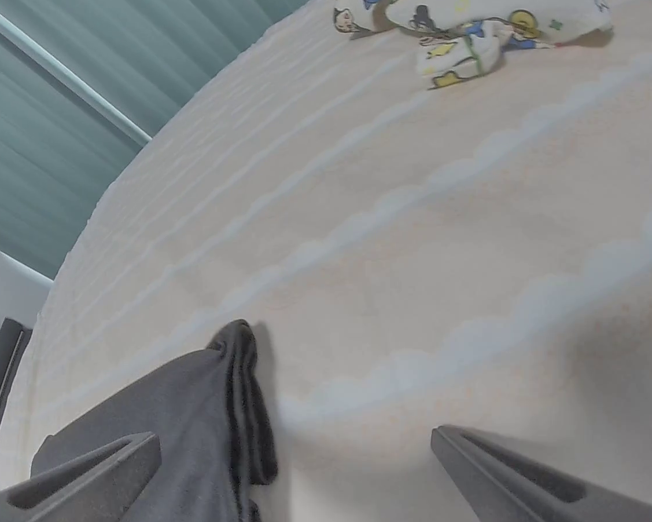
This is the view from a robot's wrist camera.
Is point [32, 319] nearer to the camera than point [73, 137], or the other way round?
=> When point [73, 137] and point [32, 319] are compared by distance to the camera, the closer is point [73, 137].
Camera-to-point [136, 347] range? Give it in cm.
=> The estimated depth of point [136, 347] from the camera is 22.0 centimeters.
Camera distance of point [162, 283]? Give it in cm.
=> Point [162, 283] is at a depth of 25.1 centimeters.
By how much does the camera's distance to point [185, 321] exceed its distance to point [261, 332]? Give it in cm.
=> The camera's distance to point [185, 321] is greater than its distance to point [261, 332] by 4.4 centimeters.
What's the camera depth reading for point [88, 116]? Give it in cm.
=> The camera is separated from point [88, 116] by 117.4 centimeters.
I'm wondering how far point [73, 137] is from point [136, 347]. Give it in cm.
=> The actual distance between point [136, 347] and point [73, 137] is close to 170.6 centimeters.
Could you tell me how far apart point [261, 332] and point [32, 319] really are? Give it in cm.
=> The vector from point [261, 332] to point [32, 319] has a length of 258.1 centimeters.
